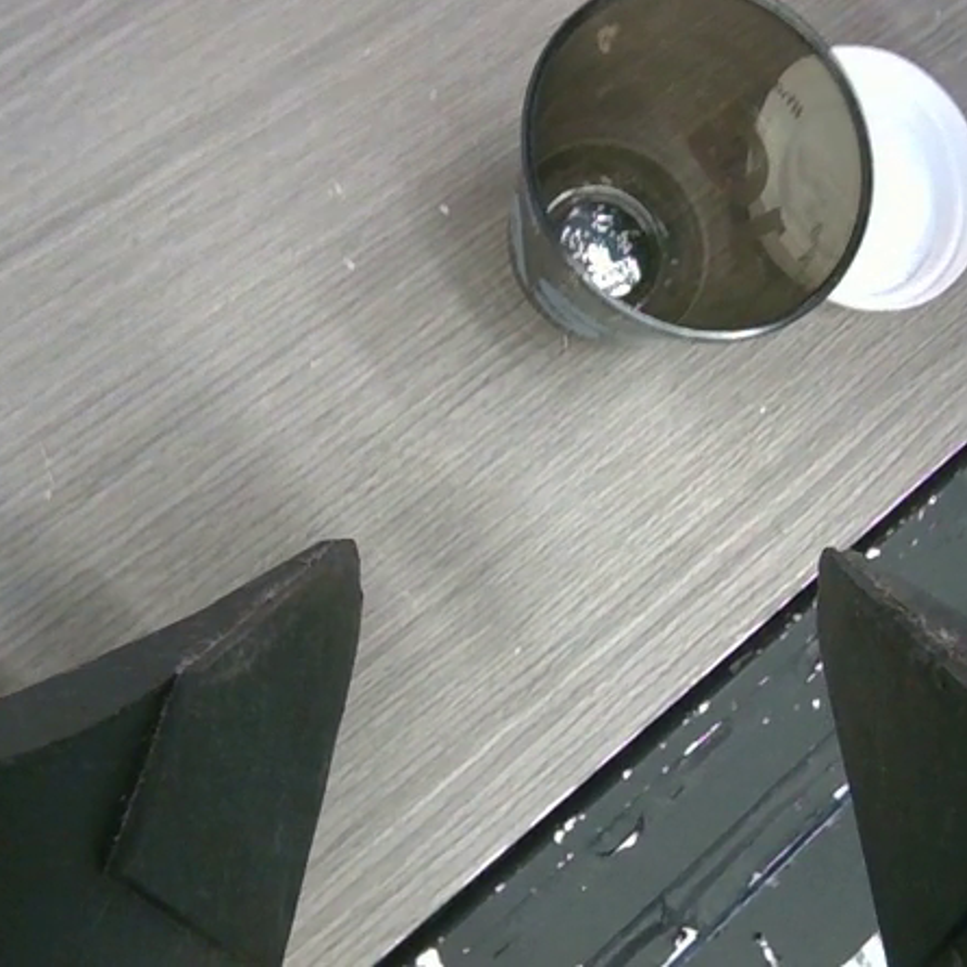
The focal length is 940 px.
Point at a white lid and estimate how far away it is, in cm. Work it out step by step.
Location: (924, 227)
Endpoints: (905, 306), (912, 63)
Span in pixels = sqrt((912 - 905)**2 + (306 - 63)**2) = 243 px
True span ~ 9.0 cm
Depth = focal length * true span / span in pixels = 940 * 9.0 / 243 = 34.8 cm
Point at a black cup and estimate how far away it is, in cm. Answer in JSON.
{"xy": [694, 185], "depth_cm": 29.2}
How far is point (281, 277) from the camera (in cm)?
28.3
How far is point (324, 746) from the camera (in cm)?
12.9
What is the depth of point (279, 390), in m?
0.281
